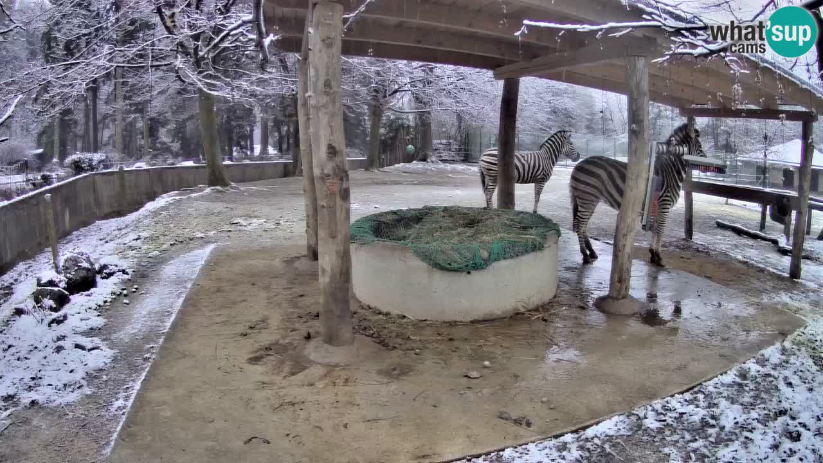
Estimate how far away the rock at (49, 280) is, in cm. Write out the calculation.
Edges: (36, 278), (65, 280)
Real size ≈ 32.4 cm
Size in pixels = √((65 − 36)² + (280 − 278)²) = 29 px
Focal length ≈ 580 px
Depth = focal length × real size / size in pixels = 580 × 32.4 / 29 = 648.0 cm
